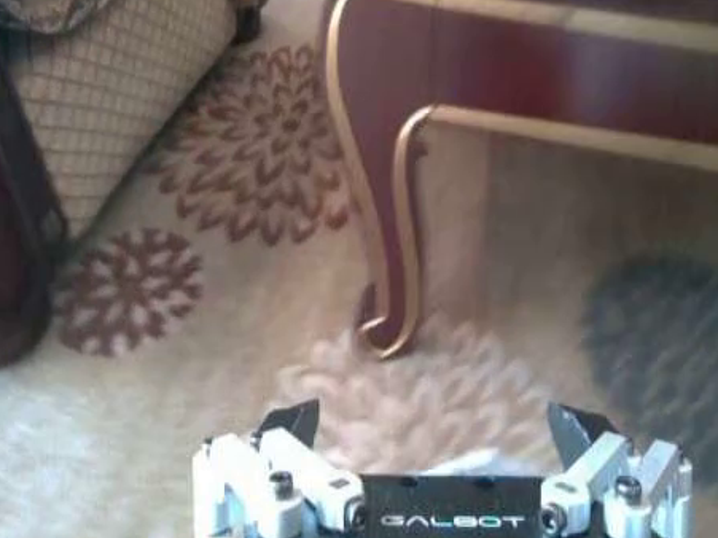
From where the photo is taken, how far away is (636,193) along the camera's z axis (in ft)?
3.07

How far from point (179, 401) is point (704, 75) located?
26.98 inches

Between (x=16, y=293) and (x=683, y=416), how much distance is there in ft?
3.00

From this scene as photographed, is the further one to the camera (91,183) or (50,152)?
(91,183)

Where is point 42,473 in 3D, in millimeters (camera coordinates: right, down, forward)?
(-381, 185, 669)

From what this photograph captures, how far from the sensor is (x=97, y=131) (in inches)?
33.50

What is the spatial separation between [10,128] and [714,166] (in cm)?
81.9

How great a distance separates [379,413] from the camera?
705 mm

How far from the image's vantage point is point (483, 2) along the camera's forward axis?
0.47 metres

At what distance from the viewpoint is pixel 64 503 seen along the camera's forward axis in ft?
2.12

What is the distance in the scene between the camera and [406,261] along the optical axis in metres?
0.65

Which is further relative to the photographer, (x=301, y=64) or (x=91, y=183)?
(x=301, y=64)

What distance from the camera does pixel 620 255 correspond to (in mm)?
852

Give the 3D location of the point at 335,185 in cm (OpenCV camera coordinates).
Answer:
(-4.2, -12.0, 98.6)

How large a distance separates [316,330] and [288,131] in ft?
1.40

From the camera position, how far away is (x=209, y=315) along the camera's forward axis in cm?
81.7

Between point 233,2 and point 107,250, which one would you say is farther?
point 233,2
